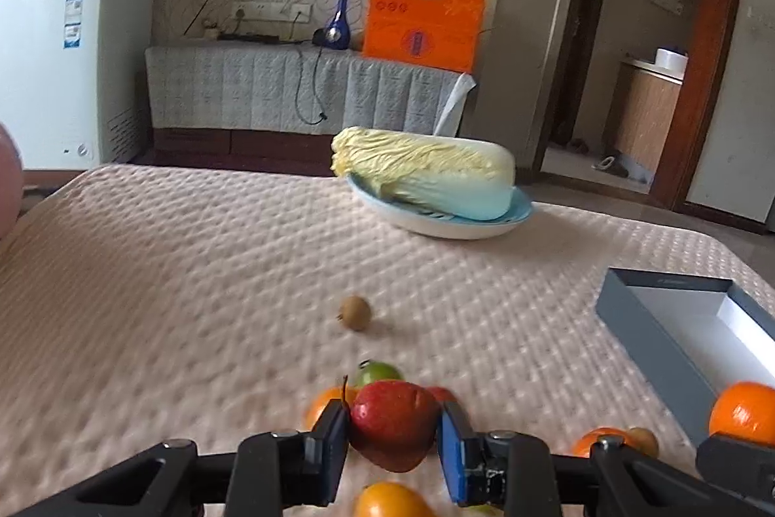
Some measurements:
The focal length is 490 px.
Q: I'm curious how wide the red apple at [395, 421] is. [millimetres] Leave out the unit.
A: 27
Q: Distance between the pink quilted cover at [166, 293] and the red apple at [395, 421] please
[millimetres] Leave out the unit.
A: 259
